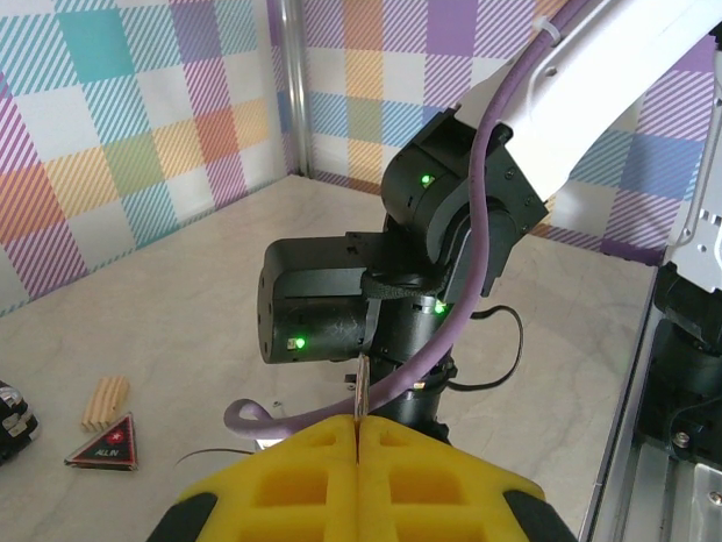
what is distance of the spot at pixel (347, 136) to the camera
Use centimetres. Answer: 97.8 cm
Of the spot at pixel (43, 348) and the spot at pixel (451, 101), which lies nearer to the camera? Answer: the spot at pixel (43, 348)
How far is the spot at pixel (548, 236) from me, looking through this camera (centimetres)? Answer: 82.0 cm
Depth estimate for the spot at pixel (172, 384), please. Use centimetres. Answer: 49.5 cm
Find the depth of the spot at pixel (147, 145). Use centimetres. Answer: 74.3 cm
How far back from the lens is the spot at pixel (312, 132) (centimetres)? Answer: 102.1 cm
